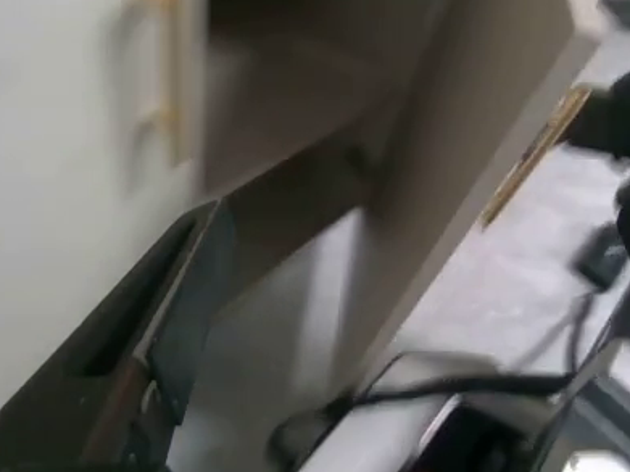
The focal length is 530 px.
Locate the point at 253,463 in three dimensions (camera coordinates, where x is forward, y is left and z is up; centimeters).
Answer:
(84.4, 9.3, -35.6)

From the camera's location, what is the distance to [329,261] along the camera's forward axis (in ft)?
3.324

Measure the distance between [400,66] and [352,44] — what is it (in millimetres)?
76

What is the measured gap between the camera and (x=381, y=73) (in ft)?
2.430

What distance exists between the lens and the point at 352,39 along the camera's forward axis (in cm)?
74.3

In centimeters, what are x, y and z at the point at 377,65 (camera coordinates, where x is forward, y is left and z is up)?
(74.6, -9.1, 24.3)

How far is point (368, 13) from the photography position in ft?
2.309

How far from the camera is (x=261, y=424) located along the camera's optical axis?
882 millimetres

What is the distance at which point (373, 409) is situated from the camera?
64.1 cm

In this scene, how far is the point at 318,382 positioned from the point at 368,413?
310mm

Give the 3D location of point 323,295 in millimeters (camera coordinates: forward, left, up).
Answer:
(1023, -19, -115)

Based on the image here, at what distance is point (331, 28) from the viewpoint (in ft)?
2.452

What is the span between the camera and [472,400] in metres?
0.664

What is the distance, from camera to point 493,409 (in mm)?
650
